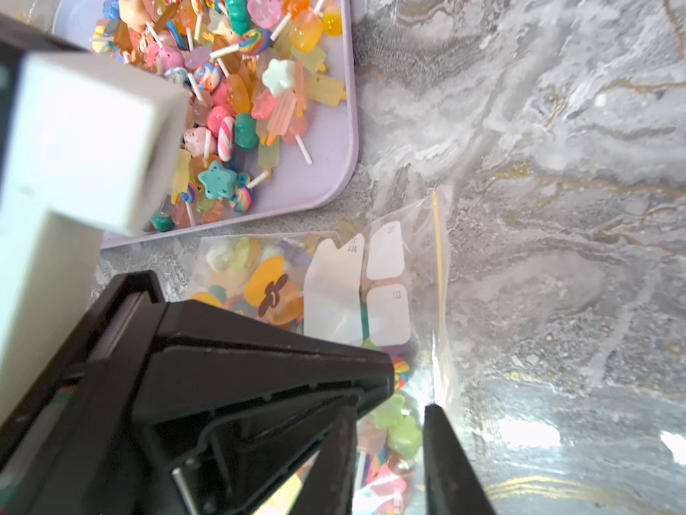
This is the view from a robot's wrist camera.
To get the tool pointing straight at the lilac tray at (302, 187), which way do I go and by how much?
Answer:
left: 5.6 cm and up: 1.2 cm
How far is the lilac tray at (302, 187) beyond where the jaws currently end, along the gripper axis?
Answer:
14.9 cm
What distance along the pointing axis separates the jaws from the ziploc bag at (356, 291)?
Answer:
6.9 cm
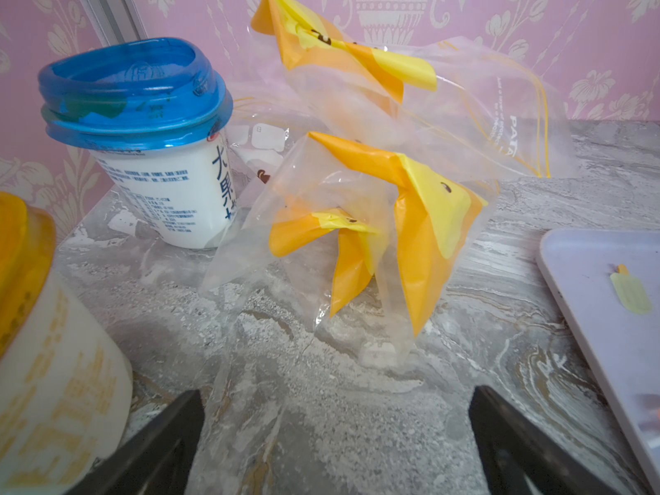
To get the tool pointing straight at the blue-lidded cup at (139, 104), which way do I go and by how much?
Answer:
left: 10.0 cm and up: 8.4 cm
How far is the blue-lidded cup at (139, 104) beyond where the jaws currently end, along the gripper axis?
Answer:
9.3 cm
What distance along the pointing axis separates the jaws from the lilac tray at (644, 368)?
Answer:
4.7 cm
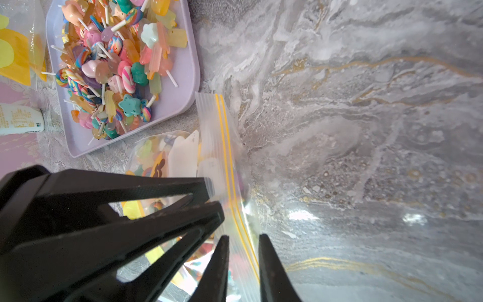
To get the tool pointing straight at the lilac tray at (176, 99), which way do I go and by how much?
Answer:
left: 7.3 cm and up: 5.0 cm
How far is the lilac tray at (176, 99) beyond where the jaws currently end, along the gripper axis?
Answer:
12.5 cm
